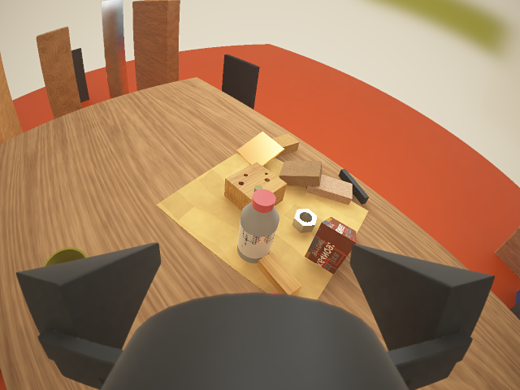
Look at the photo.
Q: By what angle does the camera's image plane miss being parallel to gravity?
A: About 44°.
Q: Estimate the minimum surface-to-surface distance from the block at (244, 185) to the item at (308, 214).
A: About 4.3 centimetres.
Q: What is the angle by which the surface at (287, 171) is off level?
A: About 19°.
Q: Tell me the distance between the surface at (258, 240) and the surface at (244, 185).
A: About 13.2 centimetres.
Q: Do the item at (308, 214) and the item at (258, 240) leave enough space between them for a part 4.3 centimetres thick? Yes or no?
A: Yes.
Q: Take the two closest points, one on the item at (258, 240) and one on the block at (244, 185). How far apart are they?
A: About 3.3 centimetres.
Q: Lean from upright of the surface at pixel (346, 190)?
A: About 90°.
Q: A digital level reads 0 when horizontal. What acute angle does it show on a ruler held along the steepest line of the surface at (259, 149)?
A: About 26°.
